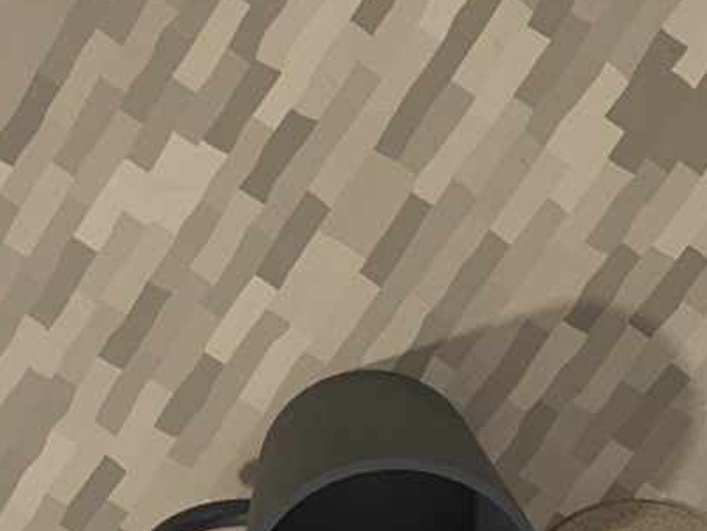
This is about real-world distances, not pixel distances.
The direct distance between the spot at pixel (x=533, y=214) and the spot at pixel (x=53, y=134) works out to 17.9cm.
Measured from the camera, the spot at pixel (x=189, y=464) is 28.9cm away.
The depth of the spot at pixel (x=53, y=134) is 27.3cm.
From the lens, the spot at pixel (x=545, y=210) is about 28.6cm away.
